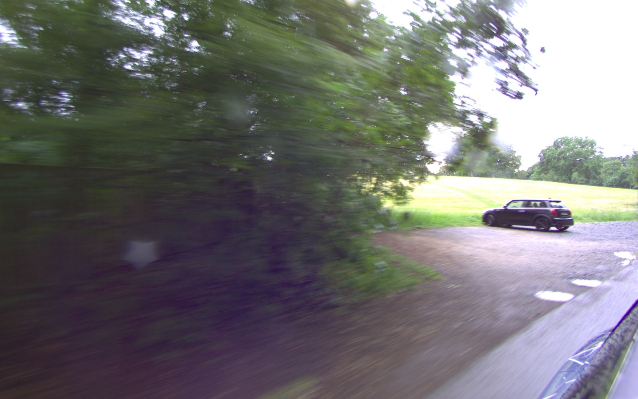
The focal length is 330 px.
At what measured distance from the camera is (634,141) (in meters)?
31.4

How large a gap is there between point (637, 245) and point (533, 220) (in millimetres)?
4255

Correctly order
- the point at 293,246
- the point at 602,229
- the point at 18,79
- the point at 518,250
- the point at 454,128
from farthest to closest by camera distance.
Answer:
the point at 602,229
the point at 518,250
the point at 293,246
the point at 454,128
the point at 18,79

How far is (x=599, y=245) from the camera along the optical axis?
10.5m

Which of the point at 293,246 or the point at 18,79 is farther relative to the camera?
the point at 293,246

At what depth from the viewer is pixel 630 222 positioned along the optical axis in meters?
18.7

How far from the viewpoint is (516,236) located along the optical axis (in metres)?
12.6

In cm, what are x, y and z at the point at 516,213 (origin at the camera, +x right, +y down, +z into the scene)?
(950, 81, 1551)

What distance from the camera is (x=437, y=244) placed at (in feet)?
33.3

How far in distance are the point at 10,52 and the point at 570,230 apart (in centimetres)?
1797

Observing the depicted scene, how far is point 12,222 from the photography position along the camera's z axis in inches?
208

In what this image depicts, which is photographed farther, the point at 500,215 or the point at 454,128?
the point at 500,215

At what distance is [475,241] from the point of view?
10935 mm

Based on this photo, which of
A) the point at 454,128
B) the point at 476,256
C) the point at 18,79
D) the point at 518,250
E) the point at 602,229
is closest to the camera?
the point at 18,79

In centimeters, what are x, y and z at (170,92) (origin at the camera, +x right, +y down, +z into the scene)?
(-129, -89, 295)

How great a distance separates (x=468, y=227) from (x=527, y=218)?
9.31 feet

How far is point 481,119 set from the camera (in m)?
5.70

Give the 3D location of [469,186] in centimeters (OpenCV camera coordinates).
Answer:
(2178, -122, 4647)

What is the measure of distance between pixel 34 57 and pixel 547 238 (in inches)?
570

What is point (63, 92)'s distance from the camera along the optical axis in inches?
119

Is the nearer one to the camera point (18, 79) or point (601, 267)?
point (18, 79)

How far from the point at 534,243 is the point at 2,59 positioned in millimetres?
12955

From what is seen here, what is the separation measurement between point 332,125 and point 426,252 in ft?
14.8
